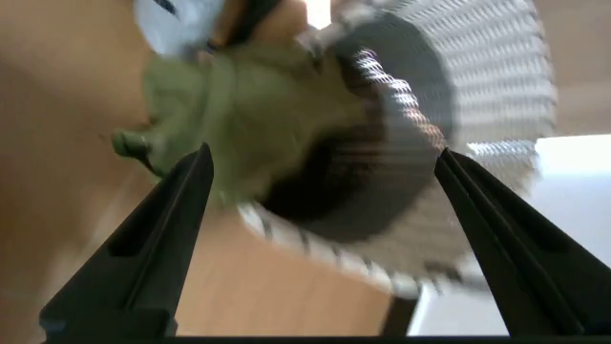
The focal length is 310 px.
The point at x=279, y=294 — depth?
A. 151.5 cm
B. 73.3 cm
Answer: B
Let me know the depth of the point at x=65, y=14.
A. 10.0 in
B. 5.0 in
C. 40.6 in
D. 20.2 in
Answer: D
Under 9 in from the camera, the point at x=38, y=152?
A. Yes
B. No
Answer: B
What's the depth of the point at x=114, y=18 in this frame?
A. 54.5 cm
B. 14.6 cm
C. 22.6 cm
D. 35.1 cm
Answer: A
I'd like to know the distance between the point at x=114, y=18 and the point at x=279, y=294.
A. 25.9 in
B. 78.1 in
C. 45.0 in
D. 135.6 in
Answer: A
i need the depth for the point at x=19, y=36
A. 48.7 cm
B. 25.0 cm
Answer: A
